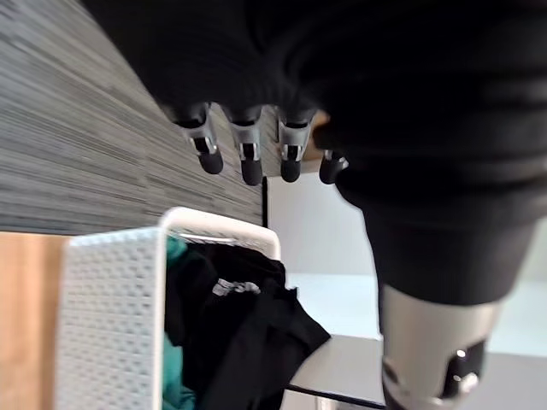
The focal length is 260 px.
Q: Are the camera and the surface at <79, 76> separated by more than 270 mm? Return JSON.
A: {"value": true}
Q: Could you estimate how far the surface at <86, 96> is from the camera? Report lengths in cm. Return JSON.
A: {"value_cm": 68.0}
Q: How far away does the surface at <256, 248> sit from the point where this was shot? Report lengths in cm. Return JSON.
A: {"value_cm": 38.4}
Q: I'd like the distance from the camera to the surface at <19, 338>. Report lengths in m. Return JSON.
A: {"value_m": 0.191}
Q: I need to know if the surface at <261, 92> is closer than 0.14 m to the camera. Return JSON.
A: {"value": true}
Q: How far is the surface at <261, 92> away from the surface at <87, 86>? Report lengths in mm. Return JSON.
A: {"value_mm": 842}
